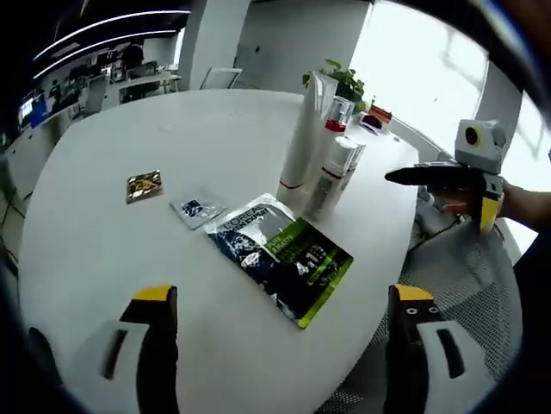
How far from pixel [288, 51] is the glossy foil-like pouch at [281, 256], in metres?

Around 3.193 metres

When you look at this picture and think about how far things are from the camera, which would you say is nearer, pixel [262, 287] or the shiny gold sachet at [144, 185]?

Pixel [262, 287]

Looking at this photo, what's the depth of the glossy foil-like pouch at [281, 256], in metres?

Around 0.206 metres

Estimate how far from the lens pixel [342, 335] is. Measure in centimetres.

Around 15.0 centimetres

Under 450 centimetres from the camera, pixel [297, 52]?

Yes

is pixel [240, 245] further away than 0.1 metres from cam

Yes

